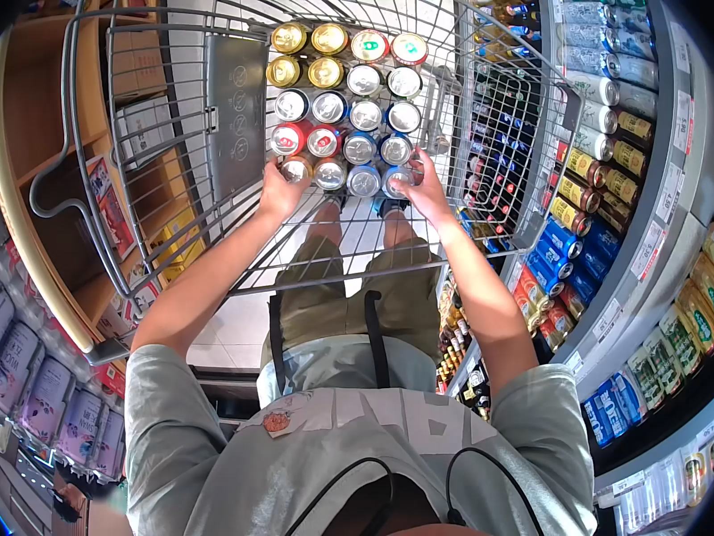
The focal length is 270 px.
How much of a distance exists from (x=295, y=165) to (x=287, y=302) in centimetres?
29.7

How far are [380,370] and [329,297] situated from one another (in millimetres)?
212

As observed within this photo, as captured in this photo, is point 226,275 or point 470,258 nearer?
point 226,275

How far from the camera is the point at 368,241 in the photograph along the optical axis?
1044 millimetres

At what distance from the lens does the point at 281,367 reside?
1.607 feet

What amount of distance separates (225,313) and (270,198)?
1563 mm

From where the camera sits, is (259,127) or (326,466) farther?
(259,127)

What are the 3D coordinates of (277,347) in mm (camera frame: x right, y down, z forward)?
(-160, 159, 518)

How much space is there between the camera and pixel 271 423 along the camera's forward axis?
212mm

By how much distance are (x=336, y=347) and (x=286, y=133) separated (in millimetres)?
413

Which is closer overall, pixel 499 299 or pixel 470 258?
pixel 499 299

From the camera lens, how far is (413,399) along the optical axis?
273 millimetres

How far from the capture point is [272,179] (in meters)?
0.42

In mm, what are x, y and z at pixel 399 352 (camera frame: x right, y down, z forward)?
(85, 165, 516)

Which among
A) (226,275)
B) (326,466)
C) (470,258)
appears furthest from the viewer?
(470,258)

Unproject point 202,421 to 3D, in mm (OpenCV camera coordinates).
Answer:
(-142, 141, 195)

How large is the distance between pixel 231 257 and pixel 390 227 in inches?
28.44

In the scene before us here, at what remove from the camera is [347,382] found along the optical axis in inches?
18.25

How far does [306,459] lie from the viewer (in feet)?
0.54

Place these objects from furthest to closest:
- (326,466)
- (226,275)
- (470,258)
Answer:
(470,258) → (226,275) → (326,466)

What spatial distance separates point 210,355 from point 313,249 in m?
1.67

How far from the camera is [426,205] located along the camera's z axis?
444 millimetres

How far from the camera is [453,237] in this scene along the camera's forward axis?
0.41 metres
